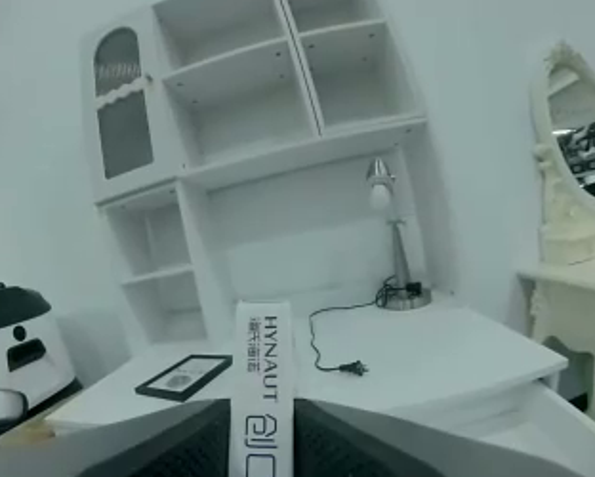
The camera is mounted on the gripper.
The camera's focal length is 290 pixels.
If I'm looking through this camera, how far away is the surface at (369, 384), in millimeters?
around 456 millimeters

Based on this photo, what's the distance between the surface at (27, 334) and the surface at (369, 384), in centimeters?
around 107.5 centimeters

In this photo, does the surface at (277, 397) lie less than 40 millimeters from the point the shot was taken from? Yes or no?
no

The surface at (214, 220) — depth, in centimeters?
around 97.7 centimeters

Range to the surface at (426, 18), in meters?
around 0.934 meters

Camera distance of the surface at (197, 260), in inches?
around 30.4 inches

